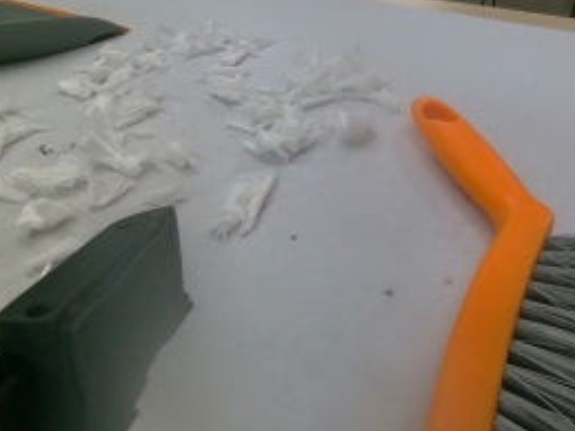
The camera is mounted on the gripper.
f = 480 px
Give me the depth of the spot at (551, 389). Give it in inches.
3.9in
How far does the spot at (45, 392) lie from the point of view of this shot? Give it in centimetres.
6.6cm
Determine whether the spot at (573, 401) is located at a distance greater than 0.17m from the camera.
nope
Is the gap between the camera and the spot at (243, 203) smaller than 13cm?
nope
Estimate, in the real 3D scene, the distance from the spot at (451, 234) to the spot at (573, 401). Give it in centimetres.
9.7cm
